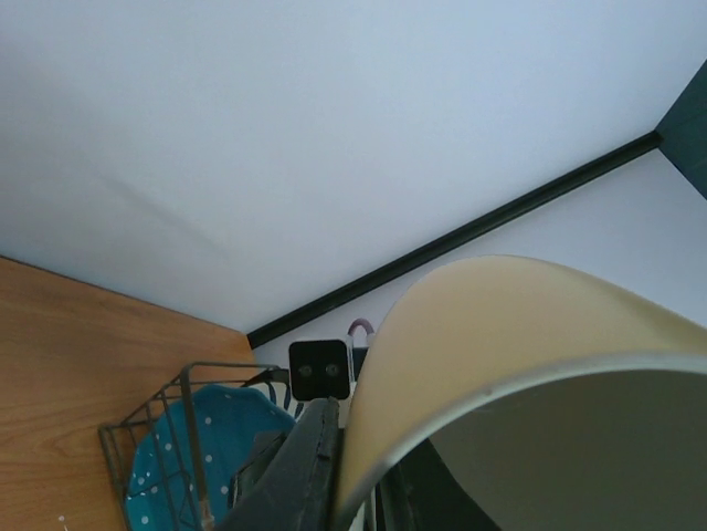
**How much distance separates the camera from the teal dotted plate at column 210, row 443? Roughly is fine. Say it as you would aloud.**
Forty-four centimetres

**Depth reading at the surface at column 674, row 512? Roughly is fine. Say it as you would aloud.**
Eleven centimetres

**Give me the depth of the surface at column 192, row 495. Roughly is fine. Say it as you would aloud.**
Forty-three centimetres

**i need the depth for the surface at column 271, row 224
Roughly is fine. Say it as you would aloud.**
Sixty centimetres

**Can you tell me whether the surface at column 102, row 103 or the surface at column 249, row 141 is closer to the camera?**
The surface at column 102, row 103

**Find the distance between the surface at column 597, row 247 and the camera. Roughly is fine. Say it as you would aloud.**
Eighty-two centimetres

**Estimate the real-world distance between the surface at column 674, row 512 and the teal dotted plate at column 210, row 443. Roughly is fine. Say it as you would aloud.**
Forty-two centimetres

